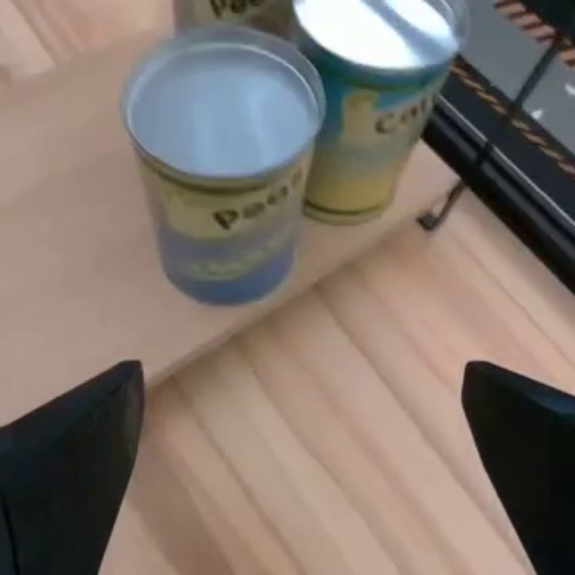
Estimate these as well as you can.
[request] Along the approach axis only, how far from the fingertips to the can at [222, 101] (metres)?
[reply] 0.094
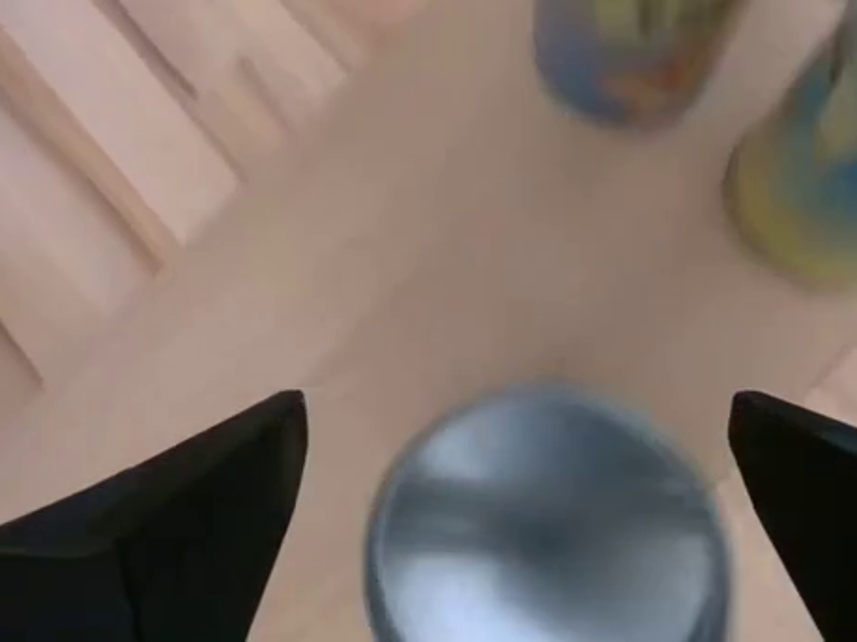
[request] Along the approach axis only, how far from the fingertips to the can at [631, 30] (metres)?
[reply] 0.075
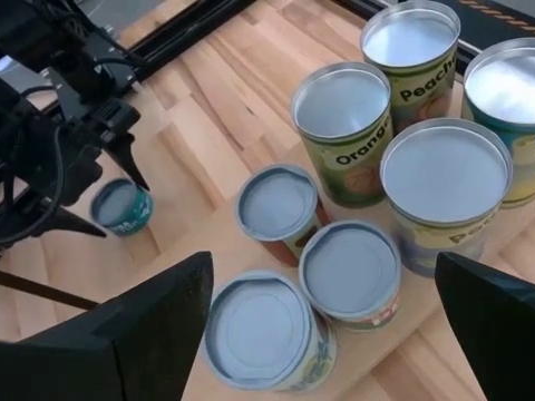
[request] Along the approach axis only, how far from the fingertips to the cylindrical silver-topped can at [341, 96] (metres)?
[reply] 0.163
